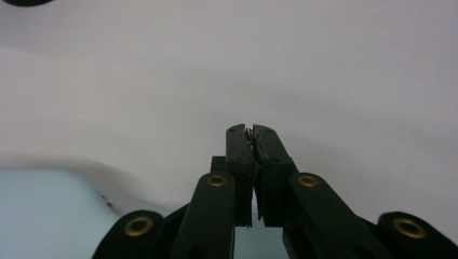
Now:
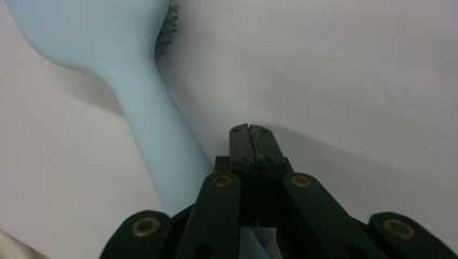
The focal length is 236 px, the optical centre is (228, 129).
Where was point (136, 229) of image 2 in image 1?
on the gripper
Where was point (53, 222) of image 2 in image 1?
out of view
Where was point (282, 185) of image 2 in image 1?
on the gripper
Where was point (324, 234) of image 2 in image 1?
on the gripper
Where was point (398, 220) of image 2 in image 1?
on the gripper
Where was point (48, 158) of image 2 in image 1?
out of view
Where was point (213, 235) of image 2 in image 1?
on the gripper
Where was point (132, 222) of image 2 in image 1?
on the gripper
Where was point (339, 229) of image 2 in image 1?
on the gripper
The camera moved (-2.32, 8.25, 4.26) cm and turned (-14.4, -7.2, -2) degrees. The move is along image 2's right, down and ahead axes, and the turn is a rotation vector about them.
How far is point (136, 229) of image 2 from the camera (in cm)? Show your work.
Same point in image 1: it moves with the camera, so can't triangulate
Estimated depth ~ 5.2 cm
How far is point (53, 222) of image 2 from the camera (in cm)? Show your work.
Same point in image 1: out of view, so can't triangulate
Estimated depth ~ 12.5 cm
